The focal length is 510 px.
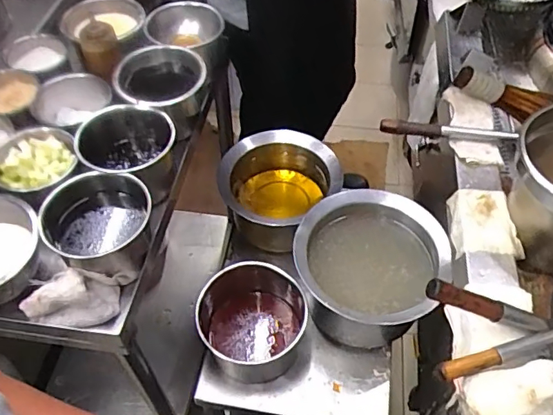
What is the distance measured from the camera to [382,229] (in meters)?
1.008

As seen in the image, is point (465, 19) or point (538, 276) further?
point (465, 19)

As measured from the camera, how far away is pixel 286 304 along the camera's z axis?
3.384 feet

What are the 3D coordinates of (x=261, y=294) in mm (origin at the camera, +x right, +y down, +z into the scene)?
(-30, 181, 1053)

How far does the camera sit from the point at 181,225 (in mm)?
1601

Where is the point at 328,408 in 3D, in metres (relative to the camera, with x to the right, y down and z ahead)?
(0.097, 0.377, 0.953)

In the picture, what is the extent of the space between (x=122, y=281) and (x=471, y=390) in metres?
0.504

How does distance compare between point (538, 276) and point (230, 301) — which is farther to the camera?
point (230, 301)

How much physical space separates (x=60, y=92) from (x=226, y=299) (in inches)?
20.79

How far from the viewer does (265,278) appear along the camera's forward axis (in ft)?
3.437

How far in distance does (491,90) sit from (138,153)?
70.1cm

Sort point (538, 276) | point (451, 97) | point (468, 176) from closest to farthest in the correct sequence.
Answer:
point (538, 276) < point (468, 176) < point (451, 97)

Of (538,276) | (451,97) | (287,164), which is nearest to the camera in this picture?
(538,276)

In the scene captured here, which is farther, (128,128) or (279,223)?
(279,223)

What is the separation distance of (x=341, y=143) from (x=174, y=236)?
2.857ft

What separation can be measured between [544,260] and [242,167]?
65.7 centimetres

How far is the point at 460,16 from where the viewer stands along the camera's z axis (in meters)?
1.139

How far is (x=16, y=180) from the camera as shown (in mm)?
801

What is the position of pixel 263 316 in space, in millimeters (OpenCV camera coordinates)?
(-26, 223, 1038)

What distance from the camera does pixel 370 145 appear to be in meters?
2.118

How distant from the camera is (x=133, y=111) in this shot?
2.873 feet

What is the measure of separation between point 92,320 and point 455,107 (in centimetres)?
79.7

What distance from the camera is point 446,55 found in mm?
1166
